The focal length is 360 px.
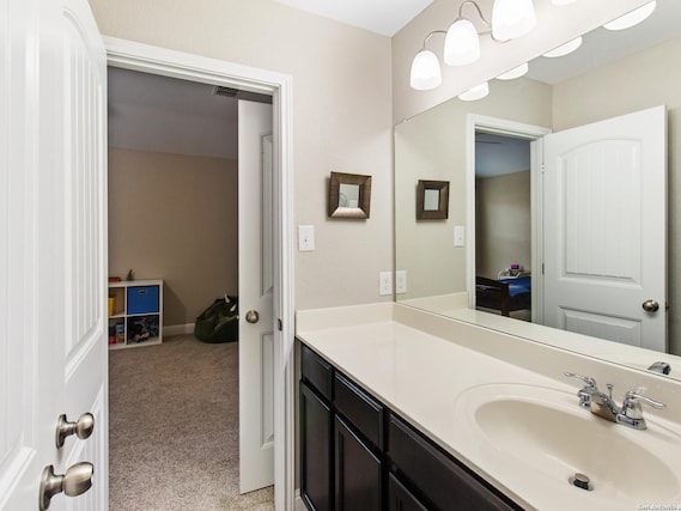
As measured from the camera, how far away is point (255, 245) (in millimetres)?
1895

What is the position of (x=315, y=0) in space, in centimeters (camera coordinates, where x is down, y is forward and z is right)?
(-116, 165, -11)

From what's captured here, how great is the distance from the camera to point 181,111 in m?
3.46

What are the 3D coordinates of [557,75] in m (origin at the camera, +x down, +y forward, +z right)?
(-0.60, 1.18, 0.73)

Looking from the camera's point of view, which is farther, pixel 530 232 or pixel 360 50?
pixel 360 50

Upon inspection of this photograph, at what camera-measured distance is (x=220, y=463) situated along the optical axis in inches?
82.5

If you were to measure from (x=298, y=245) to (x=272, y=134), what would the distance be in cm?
64

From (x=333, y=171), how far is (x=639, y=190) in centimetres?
122

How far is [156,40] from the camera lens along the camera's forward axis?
148 centimetres

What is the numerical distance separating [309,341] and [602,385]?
106 cm

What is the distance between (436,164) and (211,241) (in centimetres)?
406

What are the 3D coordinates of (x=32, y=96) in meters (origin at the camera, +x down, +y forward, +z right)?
(-0.24, 0.57, -0.47)

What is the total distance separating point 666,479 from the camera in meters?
0.68

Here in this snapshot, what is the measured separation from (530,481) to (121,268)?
500 centimetres

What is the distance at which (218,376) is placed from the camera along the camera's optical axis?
3.41 meters

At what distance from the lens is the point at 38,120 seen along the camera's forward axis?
598mm

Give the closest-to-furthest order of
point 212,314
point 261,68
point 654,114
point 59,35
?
point 59,35, point 654,114, point 261,68, point 212,314

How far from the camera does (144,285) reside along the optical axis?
4424mm

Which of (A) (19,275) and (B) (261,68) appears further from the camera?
(B) (261,68)

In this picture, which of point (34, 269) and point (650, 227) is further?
point (650, 227)

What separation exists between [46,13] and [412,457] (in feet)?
3.87

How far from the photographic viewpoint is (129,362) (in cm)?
379

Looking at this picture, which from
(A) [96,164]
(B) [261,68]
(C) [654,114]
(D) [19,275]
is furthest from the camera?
(B) [261,68]
